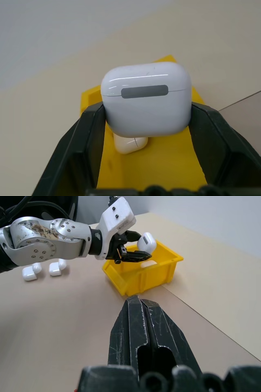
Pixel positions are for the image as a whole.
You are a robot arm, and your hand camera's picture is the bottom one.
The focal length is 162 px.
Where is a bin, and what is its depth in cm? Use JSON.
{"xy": [140, 273], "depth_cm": 34.0}
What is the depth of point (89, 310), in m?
0.359
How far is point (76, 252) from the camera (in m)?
0.294
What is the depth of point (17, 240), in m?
0.237
